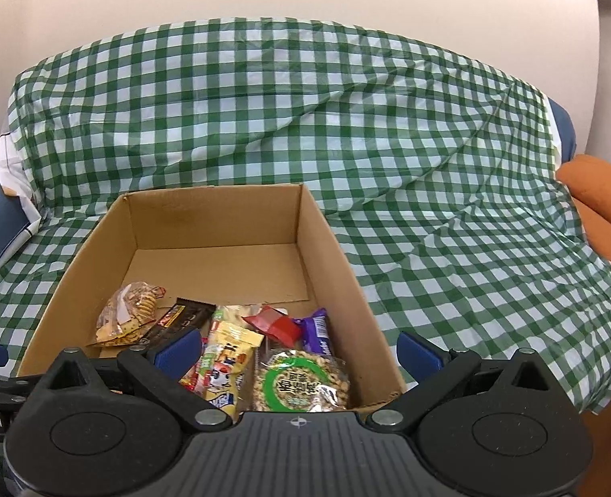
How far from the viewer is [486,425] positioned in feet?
0.152

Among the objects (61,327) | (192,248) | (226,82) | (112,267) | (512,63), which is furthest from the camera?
(512,63)

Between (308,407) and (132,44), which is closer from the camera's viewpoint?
(308,407)

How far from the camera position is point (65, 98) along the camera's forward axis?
1.521 ft

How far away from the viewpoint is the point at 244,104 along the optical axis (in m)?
0.605

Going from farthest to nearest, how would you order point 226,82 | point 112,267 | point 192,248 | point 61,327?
point 226,82
point 192,248
point 112,267
point 61,327

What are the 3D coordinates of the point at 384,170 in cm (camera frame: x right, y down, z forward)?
(17.9, -17.8, 65.0)

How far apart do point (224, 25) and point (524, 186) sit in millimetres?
1014

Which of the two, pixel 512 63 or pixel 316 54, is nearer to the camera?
pixel 316 54

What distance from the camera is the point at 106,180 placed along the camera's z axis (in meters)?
0.576

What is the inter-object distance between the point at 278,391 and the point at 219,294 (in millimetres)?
190

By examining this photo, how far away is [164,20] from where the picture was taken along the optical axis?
0.549m

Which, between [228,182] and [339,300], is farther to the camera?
[228,182]

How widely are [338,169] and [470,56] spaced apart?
0.670m

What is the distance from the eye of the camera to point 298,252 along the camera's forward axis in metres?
0.469

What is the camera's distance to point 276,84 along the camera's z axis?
60.3 cm

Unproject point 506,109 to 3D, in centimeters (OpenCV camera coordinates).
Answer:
(66.3, -46.4, 74.5)

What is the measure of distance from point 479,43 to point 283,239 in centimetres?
98.0

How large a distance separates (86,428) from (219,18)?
0.788 m

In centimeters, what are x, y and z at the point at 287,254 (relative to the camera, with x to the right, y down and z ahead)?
(-2.8, 1.0, 46.3)

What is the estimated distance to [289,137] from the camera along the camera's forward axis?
64.7 cm

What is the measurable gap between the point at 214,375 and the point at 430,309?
33.9 cm

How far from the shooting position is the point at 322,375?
0.787ft
